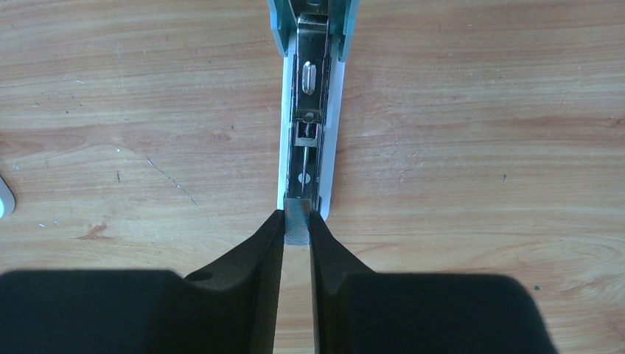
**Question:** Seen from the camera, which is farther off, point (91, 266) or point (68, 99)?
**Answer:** Point (91, 266).

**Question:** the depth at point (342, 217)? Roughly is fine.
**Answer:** About 19 cm.

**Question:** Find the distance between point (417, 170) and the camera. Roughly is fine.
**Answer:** About 18 cm.

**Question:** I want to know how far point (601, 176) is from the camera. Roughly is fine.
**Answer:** About 17 cm.

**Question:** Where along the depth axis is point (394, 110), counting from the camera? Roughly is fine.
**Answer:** About 17 cm.

